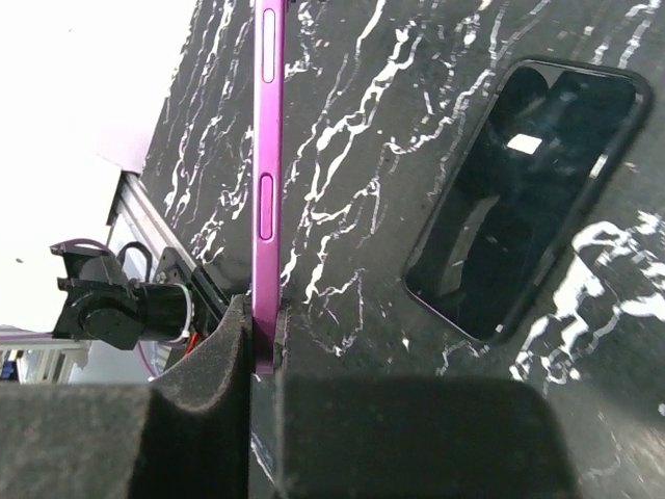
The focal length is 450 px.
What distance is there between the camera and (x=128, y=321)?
1.336ft

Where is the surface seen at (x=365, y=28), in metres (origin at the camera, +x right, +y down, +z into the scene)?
(0.025, -0.173, 0.358)

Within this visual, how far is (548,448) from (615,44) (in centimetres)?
26.4

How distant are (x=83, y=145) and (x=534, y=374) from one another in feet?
2.090

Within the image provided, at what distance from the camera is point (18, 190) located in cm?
59.8

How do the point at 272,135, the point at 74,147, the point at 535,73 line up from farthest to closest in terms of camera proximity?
the point at 74,147 → the point at 535,73 → the point at 272,135

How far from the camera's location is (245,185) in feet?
1.470

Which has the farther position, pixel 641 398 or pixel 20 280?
pixel 20 280

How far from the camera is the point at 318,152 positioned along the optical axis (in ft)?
1.238

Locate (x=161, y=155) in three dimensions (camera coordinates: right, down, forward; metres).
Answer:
(-0.237, -0.130, 0.605)

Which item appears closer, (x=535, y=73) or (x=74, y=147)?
(x=535, y=73)

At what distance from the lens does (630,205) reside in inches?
8.72

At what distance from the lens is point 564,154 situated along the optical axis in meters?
0.234

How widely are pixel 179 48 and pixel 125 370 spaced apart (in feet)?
1.493

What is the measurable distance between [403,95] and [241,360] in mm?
277

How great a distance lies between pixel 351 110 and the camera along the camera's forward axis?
0.356 metres

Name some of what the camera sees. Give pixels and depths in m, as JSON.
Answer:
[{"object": "slab", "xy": [433, 135], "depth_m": 0.302}]

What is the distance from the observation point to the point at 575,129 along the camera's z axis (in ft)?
0.761
